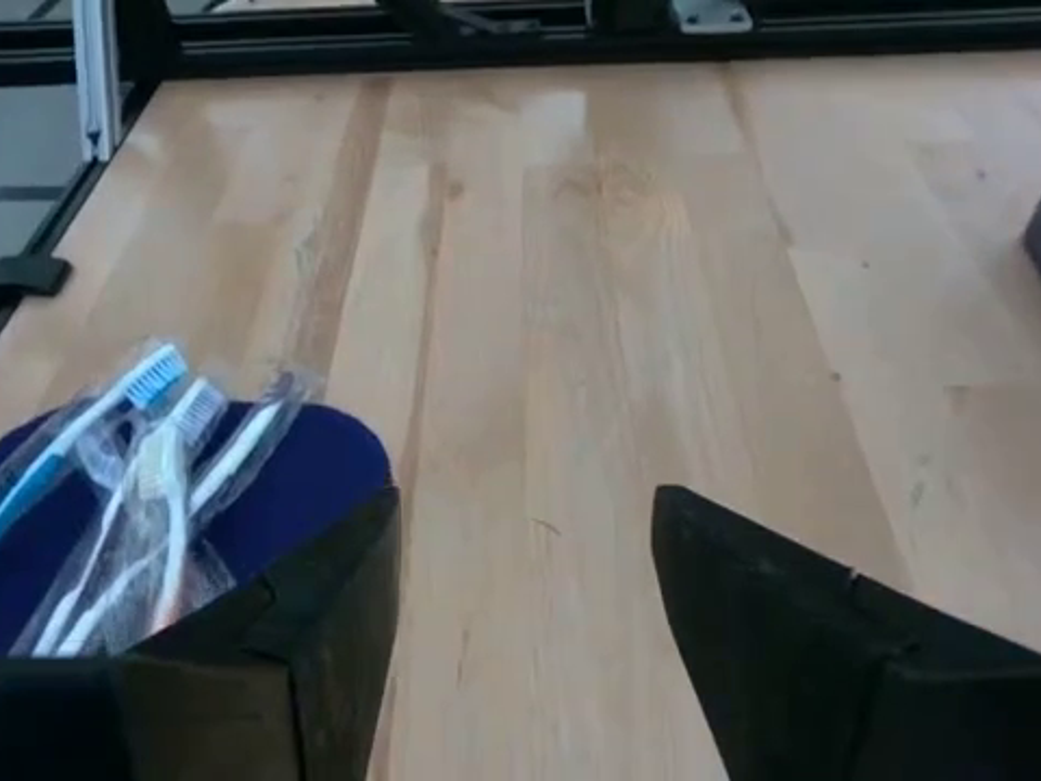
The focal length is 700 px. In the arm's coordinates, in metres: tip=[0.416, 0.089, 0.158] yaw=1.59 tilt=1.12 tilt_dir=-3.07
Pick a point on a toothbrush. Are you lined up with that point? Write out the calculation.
Toothbrush: pixel (142, 387)
Spot straight below the gripper: below the picture
Offset right in the picture ≈ -0.157 m
Offset up in the picture ≈ 0.145 m
Picture right, in the arm's axes = (cos(yaw), sin(yaw)) = (cos(1.59), sin(1.59)) = (-0.019, 1.000)
Picture up, in the arm's axes = (-sin(yaw), cos(yaw)) = (-1.000, -0.019)
Move = offset right · picture right + offset up · picture up = -0.157 · (-0.019, 1.000) + 0.145 · (-1.000, -0.019) = (-0.142, -0.160) m
Goal = tip + move = (0.416, 0.089) + (-0.142, -0.160) = (0.274, -0.071) m
Length of the move = √((-0.142)² + (-0.160)²) = 0.214 m
Lined up (within 0.02 m)? 0.214 ≥ 0.02, so no
